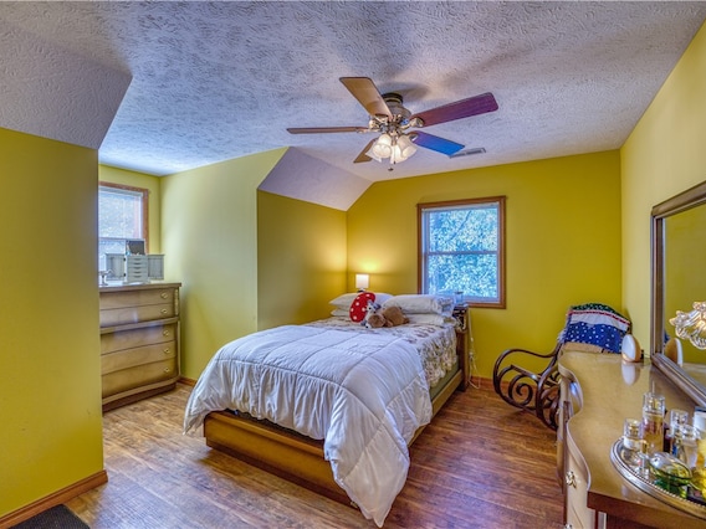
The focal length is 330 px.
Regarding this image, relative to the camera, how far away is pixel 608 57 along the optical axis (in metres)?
1.79

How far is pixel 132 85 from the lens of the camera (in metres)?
2.13

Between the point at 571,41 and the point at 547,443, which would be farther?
the point at 547,443

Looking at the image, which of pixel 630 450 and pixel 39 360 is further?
pixel 39 360

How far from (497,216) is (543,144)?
929 mm

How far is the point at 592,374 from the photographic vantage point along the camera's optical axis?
174cm

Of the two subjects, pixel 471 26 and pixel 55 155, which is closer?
pixel 471 26

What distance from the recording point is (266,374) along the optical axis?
2.22 metres

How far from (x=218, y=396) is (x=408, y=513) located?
4.87 feet

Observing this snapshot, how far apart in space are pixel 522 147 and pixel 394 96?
175 centimetres

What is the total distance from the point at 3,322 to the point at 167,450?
1402 millimetres

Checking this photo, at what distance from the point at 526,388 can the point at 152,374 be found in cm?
409

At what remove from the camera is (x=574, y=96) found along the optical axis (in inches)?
87.1

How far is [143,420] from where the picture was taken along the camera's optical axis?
3068mm

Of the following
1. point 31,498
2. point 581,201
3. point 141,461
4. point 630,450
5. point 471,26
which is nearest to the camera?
point 630,450

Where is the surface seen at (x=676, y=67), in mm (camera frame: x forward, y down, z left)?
(1812, -1087, -1787)

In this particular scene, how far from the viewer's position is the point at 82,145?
2.15m

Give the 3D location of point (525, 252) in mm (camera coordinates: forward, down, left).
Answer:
(3708, -133, -1934)

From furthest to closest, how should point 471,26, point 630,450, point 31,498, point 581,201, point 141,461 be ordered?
point 581,201
point 141,461
point 31,498
point 471,26
point 630,450

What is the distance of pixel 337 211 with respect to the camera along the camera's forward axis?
4.75 m

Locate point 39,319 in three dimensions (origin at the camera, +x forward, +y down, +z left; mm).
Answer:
(1964, 323, 1834)

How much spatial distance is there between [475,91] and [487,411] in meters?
2.80

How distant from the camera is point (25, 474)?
6.21 ft
